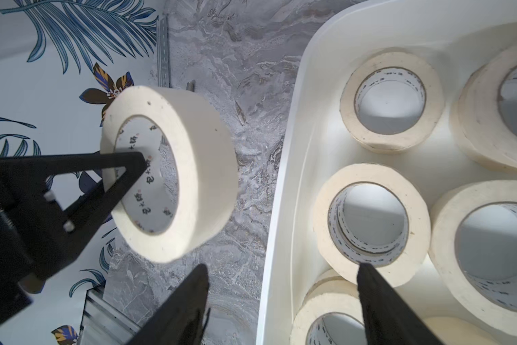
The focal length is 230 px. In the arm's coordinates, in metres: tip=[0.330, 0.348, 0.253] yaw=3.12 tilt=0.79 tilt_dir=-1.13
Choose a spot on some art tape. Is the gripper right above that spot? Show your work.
Art tape: pixel (385, 119)
Spot straight below the gripper: (358, 227)
Error right in the picture ≈ 0.044 m
Error up in the picture ≈ 0.137 m
Picture right, in the arm's axes = (cos(yaw), sin(yaw)) = (cos(3.12), sin(3.12)) = (-1.000, 0.022)
Picture up, in the arm's axes = (-sin(yaw), cos(yaw)) = (-0.022, -1.000)
Move = error right × picture right + error up × picture up = 0.044 × (-1.000, 0.022) + 0.137 × (-0.022, -1.000) = (-0.047, -0.136) m
Target = tip + move = (0.330, 0.348) + (-0.047, -0.136) = (0.283, 0.212) m
Length of the move = √((-0.047)² + (-0.136)²) = 0.144 m
Lined up (within 0.02 m)? 0.144 ≥ 0.02, so no
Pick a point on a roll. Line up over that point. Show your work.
Roll: pixel (156, 110)
Spot straight below the gripper: (358, 227)
Error right in the picture ≈ -0.098 m
Error up in the picture ≈ 0.085 m
Picture right, in the arm's axes = (cos(yaw), sin(yaw)) = (cos(3.12), sin(3.12)) = (-1.000, 0.022)
Picture up, in the arm's axes = (-sin(yaw), cos(yaw)) = (-0.022, -1.000)
Move = error right × picture right + error up × picture up = -0.098 × (-1.000, 0.022) + 0.085 × (-0.022, -1.000) = (0.096, -0.087) m
Target = tip + move = (0.330, 0.348) + (0.096, -0.087) = (0.426, 0.261) m
Length of the move = √(0.096² + (-0.087)²) = 0.130 m
Already lined up (within 0.02 m)? 0.130 ≥ 0.02, so no
